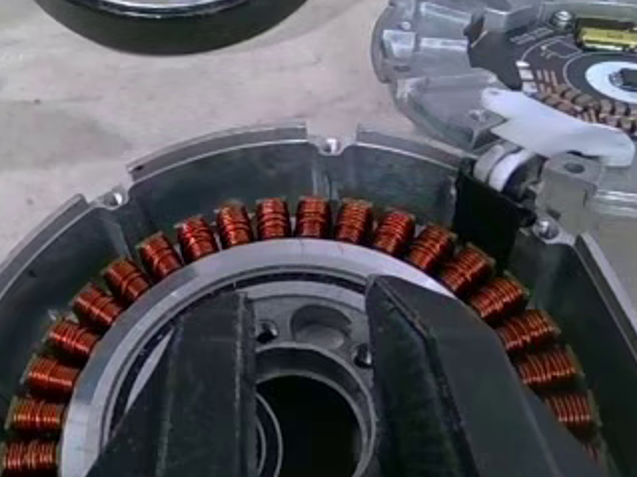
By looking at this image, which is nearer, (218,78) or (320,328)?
(320,328)

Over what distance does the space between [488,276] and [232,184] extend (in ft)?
0.142

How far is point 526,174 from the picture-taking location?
0.106m

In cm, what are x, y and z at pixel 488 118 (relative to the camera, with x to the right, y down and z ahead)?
(2.3, -1.7, 11.2)

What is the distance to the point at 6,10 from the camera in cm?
16.4

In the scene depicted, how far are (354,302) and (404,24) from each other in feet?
0.169

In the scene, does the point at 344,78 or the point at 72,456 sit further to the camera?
the point at 344,78

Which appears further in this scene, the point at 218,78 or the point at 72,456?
the point at 218,78

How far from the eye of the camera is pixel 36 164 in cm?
14.0

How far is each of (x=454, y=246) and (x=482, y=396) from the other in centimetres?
4.7

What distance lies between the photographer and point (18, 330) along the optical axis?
10.6cm

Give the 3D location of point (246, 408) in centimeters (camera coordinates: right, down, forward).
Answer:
(-0.6, 1.5, 6.7)

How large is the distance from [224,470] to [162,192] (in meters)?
0.073

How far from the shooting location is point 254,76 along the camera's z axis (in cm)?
15.0

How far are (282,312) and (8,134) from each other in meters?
0.073

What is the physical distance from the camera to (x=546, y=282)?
0.359 feet

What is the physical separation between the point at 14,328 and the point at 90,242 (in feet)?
0.071

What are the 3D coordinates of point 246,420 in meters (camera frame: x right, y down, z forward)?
(-0.006, 0.015, 0.066)

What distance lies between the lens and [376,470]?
0.312 ft

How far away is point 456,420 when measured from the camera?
0.216ft

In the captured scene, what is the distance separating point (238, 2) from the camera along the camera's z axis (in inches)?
5.79
